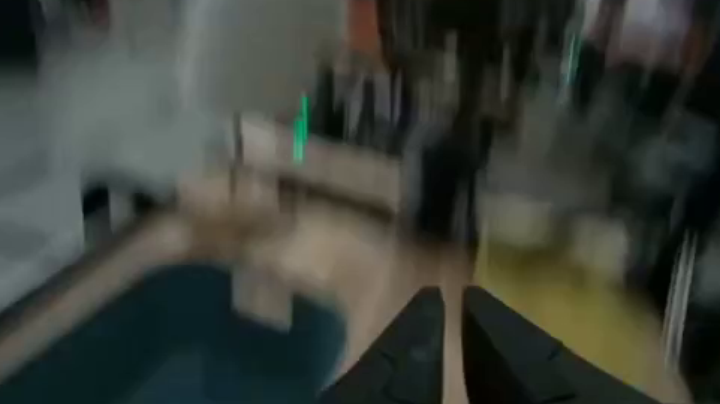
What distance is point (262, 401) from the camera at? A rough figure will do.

18 inches

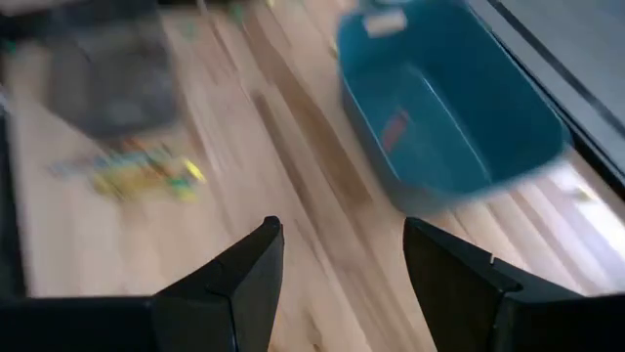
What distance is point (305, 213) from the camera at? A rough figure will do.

16 inches

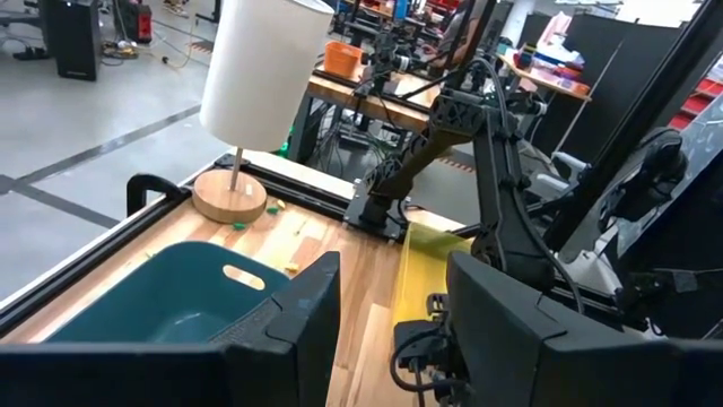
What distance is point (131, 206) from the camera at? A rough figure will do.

27 inches

